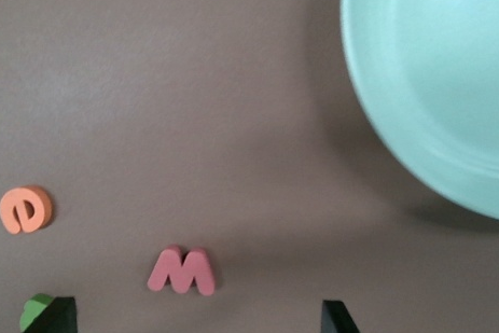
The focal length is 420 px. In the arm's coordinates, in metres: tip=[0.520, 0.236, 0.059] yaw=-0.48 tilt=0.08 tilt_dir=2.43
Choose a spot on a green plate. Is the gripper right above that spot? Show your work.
Green plate: at (475, 58)
Going straight down, the gripper lands at: (217, 256)
Gap right in the image: about 0.128 m
Gap up in the image: about 0.101 m
Image right, in the arm's axes = (cos(yaw), sin(yaw)) = (cos(-0.48), sin(-0.48)) = (0.887, -0.462)
Image up, in the arm's axes = (-sin(yaw), cos(yaw)) = (0.462, 0.887)
Move = gap right * image right + gap up * image up = 0.128 * (0.887, -0.462) + 0.101 * (0.462, 0.887) = (0.160, 0.030) m
Goal = tip + move = (0.520, 0.236) + (0.160, 0.030) = (0.680, 0.266) m
Distance to move = sqrt(0.160^2 + 0.030^2) = 0.163 m
Lined up (within 0.02 m)? 0.163 >= 0.02, so no
